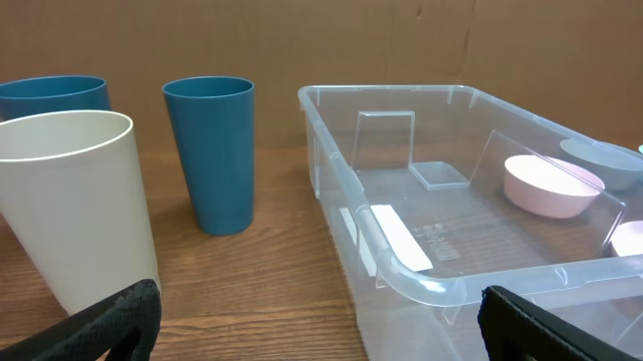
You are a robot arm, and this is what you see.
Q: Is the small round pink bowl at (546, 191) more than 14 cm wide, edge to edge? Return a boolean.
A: false
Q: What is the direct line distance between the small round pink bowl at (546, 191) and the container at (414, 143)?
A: 20.2 cm
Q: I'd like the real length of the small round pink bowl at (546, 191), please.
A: 11.1 cm
